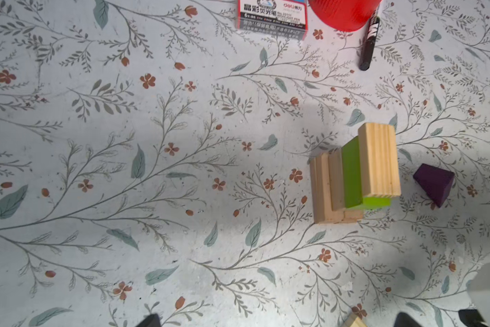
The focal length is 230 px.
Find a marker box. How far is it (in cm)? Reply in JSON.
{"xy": [271, 15], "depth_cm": 30.0}
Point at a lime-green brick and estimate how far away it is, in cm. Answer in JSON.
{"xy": [354, 201], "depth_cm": 21.8}
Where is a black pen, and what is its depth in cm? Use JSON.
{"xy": [374, 21], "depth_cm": 34.5}
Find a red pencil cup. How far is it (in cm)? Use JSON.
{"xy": [344, 6], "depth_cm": 31.4}
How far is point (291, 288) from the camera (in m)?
0.264
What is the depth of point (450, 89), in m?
0.381
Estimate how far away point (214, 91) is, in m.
0.283
